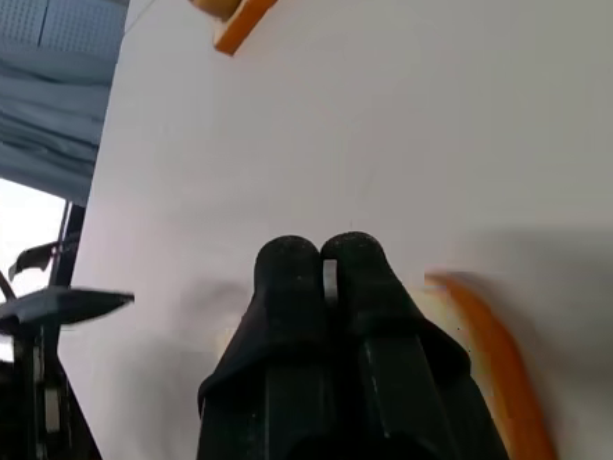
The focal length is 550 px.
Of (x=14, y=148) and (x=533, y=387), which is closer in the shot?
(x=533, y=387)

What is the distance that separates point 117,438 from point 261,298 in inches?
12.36

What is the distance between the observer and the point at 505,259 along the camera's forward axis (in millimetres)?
132

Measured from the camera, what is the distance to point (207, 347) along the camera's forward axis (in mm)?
258

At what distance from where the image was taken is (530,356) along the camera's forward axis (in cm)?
12.3

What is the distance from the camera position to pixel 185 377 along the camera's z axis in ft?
0.896

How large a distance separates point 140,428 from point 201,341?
0.088 meters

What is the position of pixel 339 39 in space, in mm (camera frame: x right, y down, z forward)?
(12, -75, 213)

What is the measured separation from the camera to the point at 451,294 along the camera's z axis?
0.127 m

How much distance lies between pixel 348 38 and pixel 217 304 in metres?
0.133

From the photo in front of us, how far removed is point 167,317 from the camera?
1.013 ft

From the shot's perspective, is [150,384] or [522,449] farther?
[150,384]

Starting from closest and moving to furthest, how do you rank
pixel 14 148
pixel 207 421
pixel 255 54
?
1. pixel 207 421
2. pixel 255 54
3. pixel 14 148

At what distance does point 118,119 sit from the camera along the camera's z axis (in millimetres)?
543

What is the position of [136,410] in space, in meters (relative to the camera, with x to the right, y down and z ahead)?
(-0.102, 0.109, 0.321)

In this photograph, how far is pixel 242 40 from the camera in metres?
0.295

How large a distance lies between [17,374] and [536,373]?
0.718 feet

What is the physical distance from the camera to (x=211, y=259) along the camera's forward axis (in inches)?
10.77

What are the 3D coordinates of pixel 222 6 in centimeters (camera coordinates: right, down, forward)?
(-4.4, -11.6, 27.7)

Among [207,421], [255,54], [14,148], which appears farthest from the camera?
[14,148]

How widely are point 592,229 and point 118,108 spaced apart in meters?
0.522

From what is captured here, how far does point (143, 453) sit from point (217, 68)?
0.744 feet

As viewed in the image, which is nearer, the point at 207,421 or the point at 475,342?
the point at 207,421
